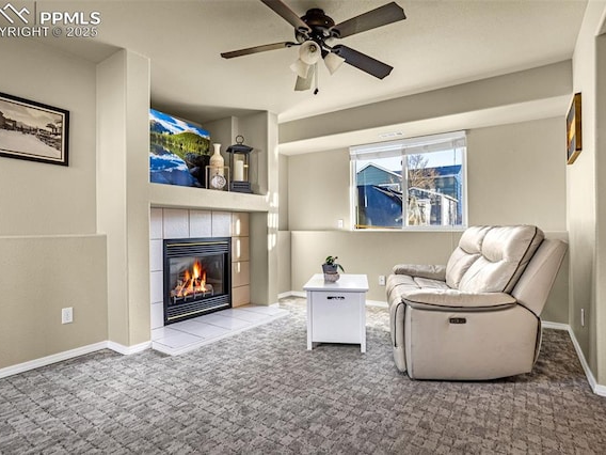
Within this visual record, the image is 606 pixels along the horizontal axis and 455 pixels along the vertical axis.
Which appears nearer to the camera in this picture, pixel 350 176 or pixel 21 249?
pixel 21 249

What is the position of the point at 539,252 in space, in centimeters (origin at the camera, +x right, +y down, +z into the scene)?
(161, 17, 230)

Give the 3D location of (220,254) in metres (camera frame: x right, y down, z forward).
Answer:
(-1.02, 0.34, 4.26)

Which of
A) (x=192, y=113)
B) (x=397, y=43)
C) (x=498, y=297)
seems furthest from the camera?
(x=192, y=113)

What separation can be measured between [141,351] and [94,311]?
1.73ft

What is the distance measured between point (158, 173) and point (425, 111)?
9.43 ft

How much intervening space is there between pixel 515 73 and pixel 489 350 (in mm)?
2618

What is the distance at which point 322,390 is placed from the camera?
214 centimetres

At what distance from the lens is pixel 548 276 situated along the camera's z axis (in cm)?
222

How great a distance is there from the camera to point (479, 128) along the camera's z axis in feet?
12.9

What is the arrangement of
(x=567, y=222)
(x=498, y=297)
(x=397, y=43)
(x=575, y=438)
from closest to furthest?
1. (x=575, y=438)
2. (x=498, y=297)
3. (x=397, y=43)
4. (x=567, y=222)

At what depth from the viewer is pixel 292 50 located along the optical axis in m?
2.81

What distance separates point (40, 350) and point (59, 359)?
0.51ft

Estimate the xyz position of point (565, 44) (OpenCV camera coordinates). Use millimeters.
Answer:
(2133, -1483, 2735)

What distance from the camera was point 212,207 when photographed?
3.65m

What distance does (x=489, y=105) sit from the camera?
3322mm

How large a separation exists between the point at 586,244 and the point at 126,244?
136 inches

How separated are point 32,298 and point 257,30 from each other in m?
2.57

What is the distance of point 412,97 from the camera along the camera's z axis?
3.74m

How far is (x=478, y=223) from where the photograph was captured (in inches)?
156

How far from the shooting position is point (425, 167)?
4.35 meters

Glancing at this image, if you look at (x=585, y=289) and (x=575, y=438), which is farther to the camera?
(x=585, y=289)

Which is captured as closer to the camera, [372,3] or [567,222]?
[372,3]
